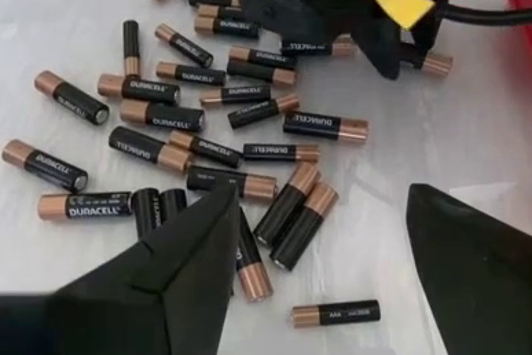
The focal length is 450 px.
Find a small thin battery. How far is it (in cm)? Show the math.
Location: (353, 313)
Opposite edges: (291, 318), (380, 309)
Size in pixels = sqrt((380 - 291)^2 + (318 - 309)^2) = 89 px
True size: about 4.4 cm
Distance from the camera = focal length * true size / size in pixels = 450 * 4.4 / 89 = 22.2 cm
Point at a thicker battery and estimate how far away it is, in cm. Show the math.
Location: (271, 230)
Opposite edges: (261, 244), (313, 165)
Size in pixels = sqrt((313 - 261)^2 + (244 - 165)^2) = 95 px
True size: about 5.1 cm
Distance from the camera = focal length * true size / size in pixels = 450 * 5.1 / 95 = 24.2 cm
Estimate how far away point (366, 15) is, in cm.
20.8
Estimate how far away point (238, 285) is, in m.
0.229
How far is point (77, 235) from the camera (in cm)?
24.1
